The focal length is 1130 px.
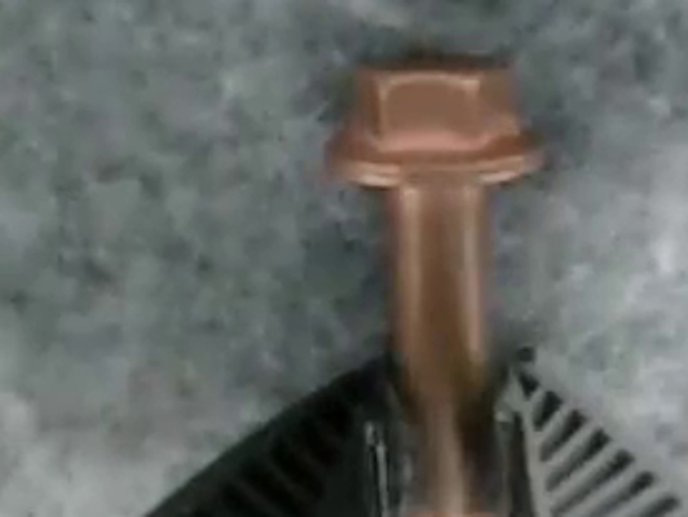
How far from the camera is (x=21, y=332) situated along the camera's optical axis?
0.421 feet

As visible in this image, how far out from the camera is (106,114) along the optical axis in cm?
12.3

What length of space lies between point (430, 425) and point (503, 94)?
0.116 ft

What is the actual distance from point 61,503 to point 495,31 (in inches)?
2.84

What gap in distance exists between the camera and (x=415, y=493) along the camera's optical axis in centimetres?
12.2

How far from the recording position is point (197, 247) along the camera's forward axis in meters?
0.126

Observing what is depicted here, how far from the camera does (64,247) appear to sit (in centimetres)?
12.6

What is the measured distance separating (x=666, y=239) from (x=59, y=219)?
0.067 meters

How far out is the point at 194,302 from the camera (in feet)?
0.419

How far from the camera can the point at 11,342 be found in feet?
0.422

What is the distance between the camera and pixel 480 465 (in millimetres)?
121

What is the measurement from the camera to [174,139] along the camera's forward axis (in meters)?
0.124

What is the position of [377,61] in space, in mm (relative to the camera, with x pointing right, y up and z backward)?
(4, 21, -122)

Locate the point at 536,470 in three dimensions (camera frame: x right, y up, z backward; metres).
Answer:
(0.018, -0.020, -0.107)

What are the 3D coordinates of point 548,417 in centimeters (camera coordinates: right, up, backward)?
(2.1, -1.7, -11.7)

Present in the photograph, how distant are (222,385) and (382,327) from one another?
0.063 feet

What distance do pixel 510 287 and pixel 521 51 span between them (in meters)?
0.027

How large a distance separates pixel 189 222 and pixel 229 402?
0.070 feet
